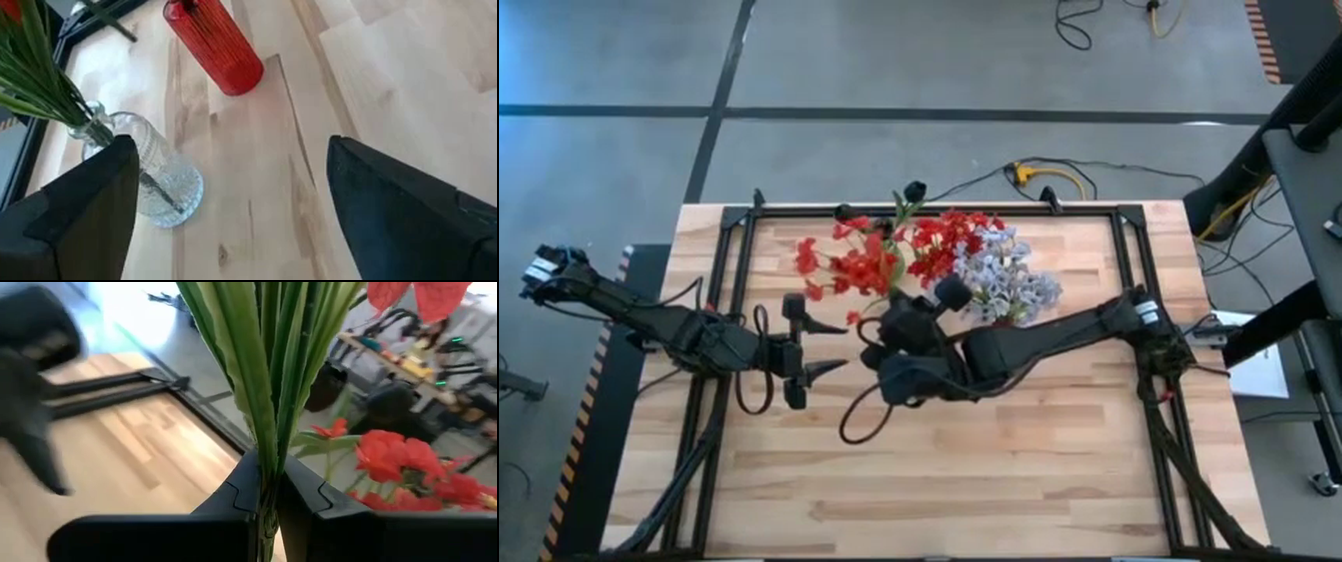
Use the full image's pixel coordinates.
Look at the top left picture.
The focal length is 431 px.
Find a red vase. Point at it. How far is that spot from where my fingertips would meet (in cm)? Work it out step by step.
Where the fingertips would meet: at (235, 154), depth ≈ 11.0 cm
Red vase: at (212, 40), depth ≈ 40.5 cm
Forward = object depth - fingertip depth = 40.5 - 11.0 = 29.5 cm
Right of the fingertips ≈ 0.6 cm
Down from the fingertips ≈ -5.5 cm
Total distance = √(forward² + right² + down²) = √(29.5² + 0.6² + (-5.5)²) = 30.0 cm
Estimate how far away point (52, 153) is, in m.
0.574
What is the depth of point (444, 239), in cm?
6.4
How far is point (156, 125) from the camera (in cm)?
48.7
